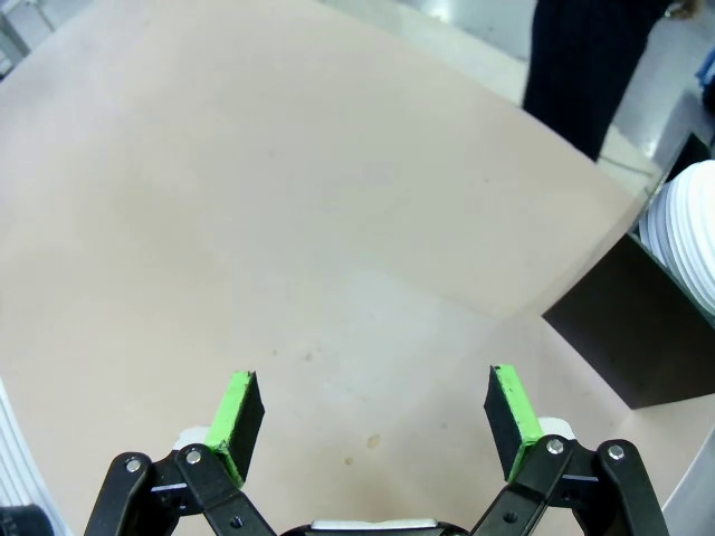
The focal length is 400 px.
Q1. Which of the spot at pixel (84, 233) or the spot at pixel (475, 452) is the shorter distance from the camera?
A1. Should be the spot at pixel (475, 452).

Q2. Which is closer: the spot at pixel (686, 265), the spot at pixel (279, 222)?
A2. The spot at pixel (686, 265).

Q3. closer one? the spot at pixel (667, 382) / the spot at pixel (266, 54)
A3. The spot at pixel (667, 382) sits closer.

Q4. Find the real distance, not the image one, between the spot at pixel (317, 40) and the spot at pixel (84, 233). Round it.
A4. ~14 in

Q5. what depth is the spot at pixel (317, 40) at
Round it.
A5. About 17 in from the camera.

